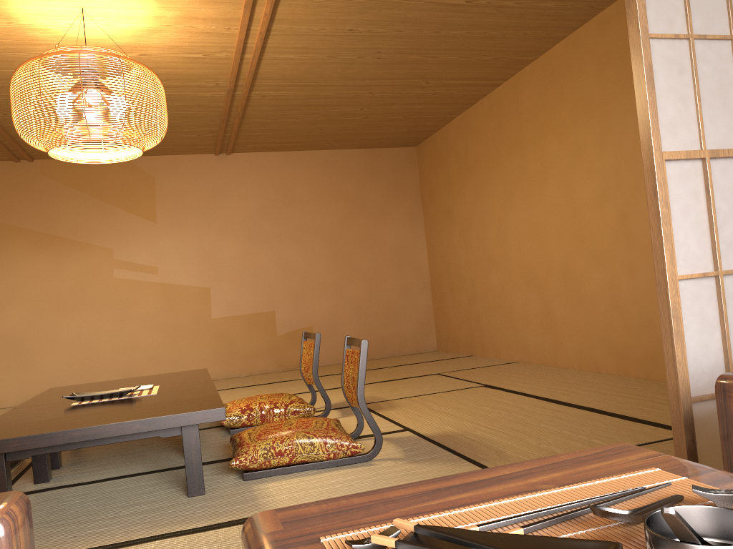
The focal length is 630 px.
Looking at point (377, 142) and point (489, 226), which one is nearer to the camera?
point (489, 226)

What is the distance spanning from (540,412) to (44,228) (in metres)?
5.42

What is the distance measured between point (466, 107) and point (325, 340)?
9.82 ft

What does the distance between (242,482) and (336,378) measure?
330cm

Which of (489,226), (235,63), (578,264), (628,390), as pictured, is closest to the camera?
(628,390)

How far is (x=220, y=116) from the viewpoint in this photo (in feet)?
18.9

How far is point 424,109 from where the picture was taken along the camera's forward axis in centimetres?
619

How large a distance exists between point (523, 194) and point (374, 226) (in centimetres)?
242

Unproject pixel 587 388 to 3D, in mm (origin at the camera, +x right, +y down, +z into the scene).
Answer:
(1429, 657, 4107)

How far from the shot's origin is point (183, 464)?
10.3 ft

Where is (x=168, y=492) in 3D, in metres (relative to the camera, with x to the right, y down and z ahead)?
(-0.83, 0.87, 2.67)

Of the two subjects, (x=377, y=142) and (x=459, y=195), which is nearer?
(x=459, y=195)

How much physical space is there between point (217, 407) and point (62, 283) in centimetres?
480

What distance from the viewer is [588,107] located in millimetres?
4531

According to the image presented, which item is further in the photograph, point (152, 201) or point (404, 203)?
point (404, 203)

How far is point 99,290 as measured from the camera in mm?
6667

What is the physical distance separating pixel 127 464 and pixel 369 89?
3.60 metres

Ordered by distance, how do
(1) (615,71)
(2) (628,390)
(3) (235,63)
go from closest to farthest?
1. (2) (628,390)
2. (1) (615,71)
3. (3) (235,63)

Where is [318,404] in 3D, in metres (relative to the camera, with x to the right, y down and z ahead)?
(-0.34, 0.85, 4.56)

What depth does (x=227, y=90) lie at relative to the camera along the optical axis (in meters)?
5.03

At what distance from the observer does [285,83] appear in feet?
16.6

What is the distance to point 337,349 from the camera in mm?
7351

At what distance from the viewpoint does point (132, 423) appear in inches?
95.4
